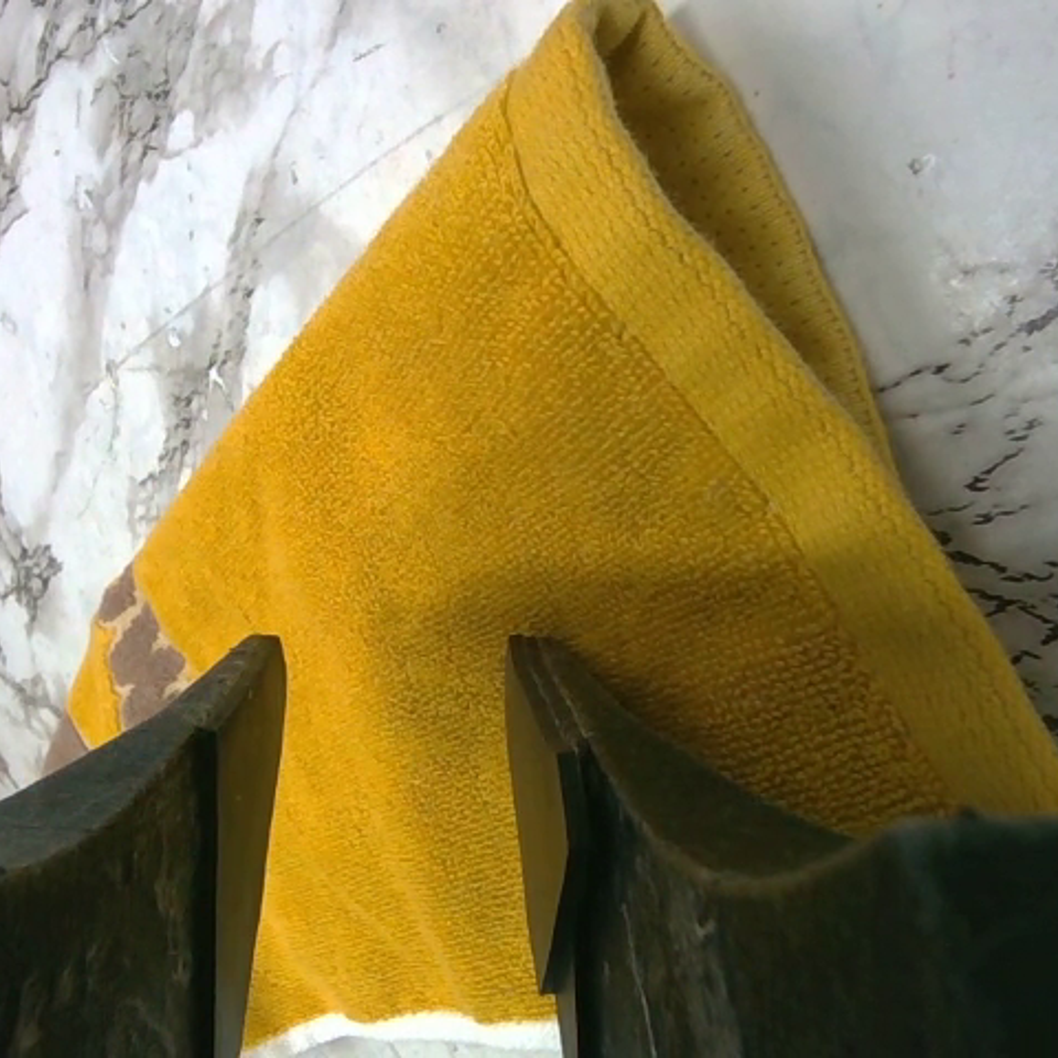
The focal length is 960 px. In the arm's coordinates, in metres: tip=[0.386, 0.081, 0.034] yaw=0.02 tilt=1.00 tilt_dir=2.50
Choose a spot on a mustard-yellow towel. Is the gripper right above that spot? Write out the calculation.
Mustard-yellow towel: pixel (554, 446)
Spot straight below the gripper: (446, 635)
Error right in the image ≈ 0.023 m
Error up in the image ≈ 0.036 m
Image right, in the arm's axes = (cos(yaw), sin(yaw)) = (cos(0.02), sin(0.02)) = (1.000, 0.020)
Image up, in the arm's axes = (-sin(yaw), cos(yaw)) = (-0.020, 1.000)
Move = error right × image right + error up × image up = 0.023 × (1.000, 0.020) + 0.036 × (-0.020, 1.000) = (0.022, 0.036) m
New position = tip + move = (0.386, 0.081) + (0.022, 0.036) = (0.408, 0.117) m
Length of the move = √(0.022² + 0.036²) = 0.042 m
Lined up (within 0.02 m)? 0.042 ≥ 0.02, so no
